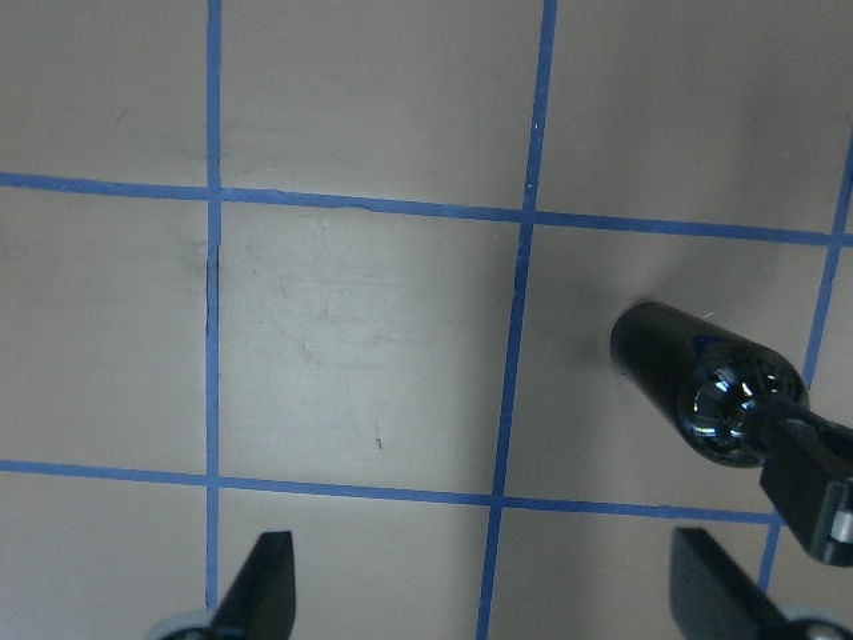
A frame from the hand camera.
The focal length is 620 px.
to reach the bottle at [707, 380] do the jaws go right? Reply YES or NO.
YES.
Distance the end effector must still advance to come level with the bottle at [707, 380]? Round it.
18 centimetres more.
